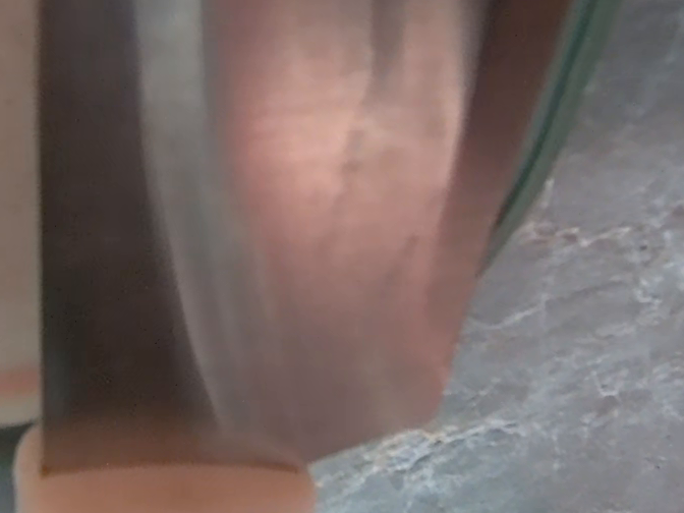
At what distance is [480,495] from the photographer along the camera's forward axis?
5.83 inches

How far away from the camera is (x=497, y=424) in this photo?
0.14 meters

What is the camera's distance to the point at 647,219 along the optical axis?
4.71 inches

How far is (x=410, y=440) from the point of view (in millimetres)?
127

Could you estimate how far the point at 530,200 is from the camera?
10.5cm

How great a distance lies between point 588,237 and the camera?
0.12 m

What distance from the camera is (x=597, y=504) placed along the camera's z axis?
0.17m

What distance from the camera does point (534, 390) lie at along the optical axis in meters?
0.13

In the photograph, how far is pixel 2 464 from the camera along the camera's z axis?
0.283ft
